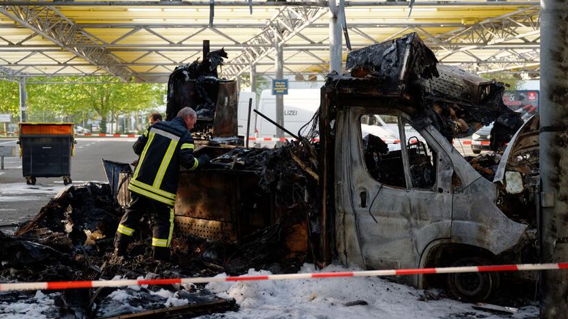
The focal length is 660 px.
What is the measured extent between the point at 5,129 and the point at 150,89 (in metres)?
15.0

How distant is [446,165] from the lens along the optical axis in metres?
5.71

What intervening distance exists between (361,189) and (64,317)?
2.81 m

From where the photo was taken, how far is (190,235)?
24.5ft

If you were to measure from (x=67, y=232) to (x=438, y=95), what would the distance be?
4.79m

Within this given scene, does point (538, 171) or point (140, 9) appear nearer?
point (538, 171)

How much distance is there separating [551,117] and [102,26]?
18561 mm

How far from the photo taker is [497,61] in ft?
106

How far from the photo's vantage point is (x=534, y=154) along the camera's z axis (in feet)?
20.0

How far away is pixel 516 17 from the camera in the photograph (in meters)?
22.5

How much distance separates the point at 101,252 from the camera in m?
7.56

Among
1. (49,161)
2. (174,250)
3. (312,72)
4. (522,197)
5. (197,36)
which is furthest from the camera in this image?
(312,72)

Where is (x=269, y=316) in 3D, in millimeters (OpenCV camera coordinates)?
(-118, 1293, 5453)

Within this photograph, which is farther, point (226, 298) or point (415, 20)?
point (415, 20)

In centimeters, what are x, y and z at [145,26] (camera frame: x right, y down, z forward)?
(-441, -423, 2103)

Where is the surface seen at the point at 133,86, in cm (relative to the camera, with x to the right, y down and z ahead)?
(-1369, -663, 5996)

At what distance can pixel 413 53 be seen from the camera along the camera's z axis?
608 centimetres

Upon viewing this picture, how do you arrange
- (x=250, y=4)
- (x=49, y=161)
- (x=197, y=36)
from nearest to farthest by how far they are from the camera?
(x=250, y=4) < (x=49, y=161) < (x=197, y=36)

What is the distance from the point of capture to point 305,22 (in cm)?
1895

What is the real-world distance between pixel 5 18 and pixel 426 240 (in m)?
18.3

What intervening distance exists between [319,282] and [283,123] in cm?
1692

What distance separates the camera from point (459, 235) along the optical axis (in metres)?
5.61

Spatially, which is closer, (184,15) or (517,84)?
(184,15)
